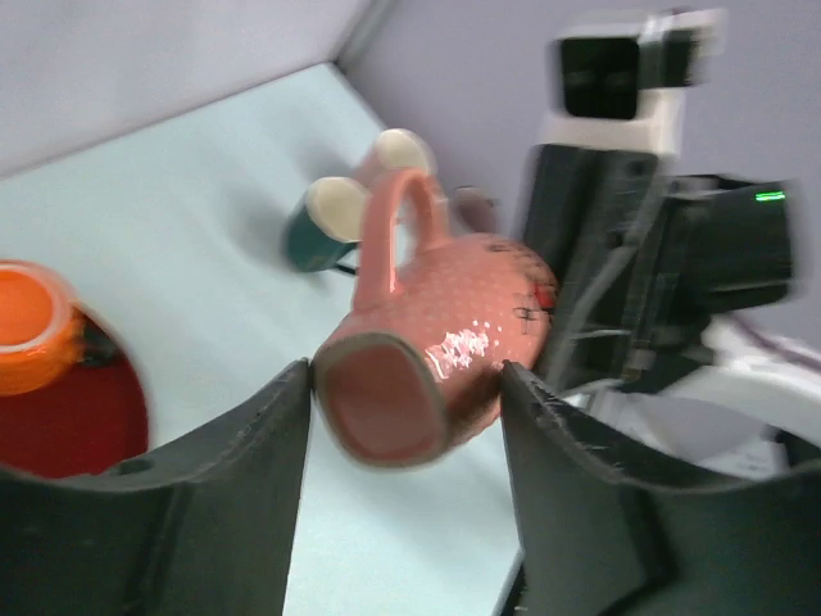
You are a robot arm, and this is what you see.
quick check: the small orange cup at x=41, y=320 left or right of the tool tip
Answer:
Left
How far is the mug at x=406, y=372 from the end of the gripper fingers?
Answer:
Around 1.9 cm
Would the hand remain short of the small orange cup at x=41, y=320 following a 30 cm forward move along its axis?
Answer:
Nope
